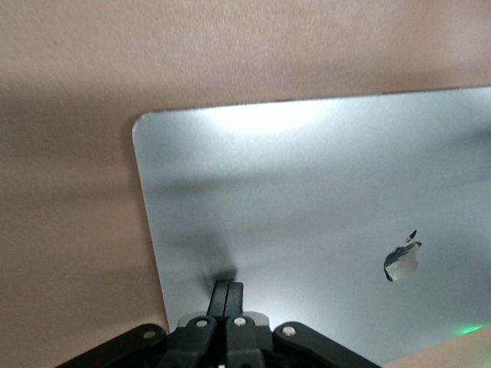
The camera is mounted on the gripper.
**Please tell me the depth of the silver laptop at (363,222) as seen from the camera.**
Around 18.6cm.

